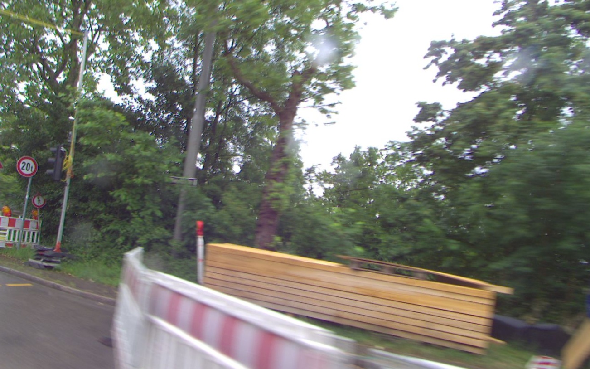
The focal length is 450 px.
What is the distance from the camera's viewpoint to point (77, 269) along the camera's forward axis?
34.5 feet

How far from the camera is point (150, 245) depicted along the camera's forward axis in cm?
1120

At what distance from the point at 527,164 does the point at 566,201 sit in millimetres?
1152

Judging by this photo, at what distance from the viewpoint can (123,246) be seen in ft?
37.7

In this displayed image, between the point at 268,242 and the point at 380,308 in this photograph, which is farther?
the point at 268,242

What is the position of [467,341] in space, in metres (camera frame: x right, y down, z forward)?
(2.70, 2.39, 7.13)

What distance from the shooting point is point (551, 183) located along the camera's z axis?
853 centimetres

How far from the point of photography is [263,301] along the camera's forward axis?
26.8ft

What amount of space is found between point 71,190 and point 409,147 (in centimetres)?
1035

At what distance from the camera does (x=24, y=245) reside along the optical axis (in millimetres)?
11856

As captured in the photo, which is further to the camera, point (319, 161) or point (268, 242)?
point (319, 161)

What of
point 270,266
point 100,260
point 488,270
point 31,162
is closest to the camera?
point 270,266

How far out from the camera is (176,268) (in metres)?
10.2

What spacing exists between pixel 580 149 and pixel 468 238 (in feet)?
10.8

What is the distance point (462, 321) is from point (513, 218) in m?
2.92

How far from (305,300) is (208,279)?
2001 mm

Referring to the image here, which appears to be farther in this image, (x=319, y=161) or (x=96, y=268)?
(x=319, y=161)

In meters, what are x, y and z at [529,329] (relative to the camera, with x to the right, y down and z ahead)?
(4.31, 2.59, 8.49)

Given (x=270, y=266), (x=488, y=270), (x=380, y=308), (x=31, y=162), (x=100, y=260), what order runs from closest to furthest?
1. (x=380, y=308)
2. (x=270, y=266)
3. (x=488, y=270)
4. (x=100, y=260)
5. (x=31, y=162)

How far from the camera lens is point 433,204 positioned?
527 inches

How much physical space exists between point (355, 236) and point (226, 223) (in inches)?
116

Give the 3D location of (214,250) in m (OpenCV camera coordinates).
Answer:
(-1.57, 1.24, 8.54)

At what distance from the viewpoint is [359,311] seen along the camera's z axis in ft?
25.1
